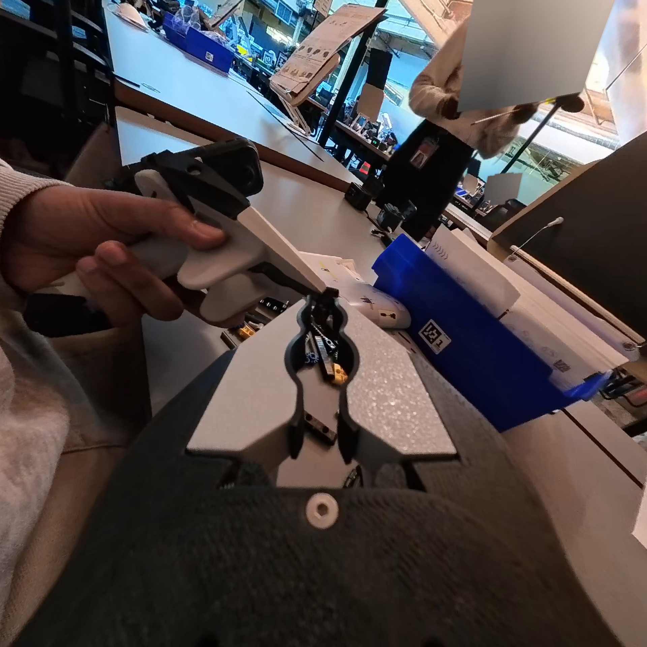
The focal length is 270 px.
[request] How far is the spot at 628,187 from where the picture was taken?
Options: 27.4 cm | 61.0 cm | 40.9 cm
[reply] 40.9 cm
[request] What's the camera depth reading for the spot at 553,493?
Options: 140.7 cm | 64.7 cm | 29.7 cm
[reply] 29.7 cm
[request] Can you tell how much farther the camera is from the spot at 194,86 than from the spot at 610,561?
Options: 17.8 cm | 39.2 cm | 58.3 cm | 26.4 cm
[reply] 58.3 cm
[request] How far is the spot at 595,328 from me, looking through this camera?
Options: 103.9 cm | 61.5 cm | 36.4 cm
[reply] 36.4 cm
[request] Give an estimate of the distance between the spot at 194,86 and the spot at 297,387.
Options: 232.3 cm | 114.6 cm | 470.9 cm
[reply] 114.6 cm
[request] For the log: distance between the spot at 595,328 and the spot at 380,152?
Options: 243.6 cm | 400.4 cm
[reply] 243.6 cm
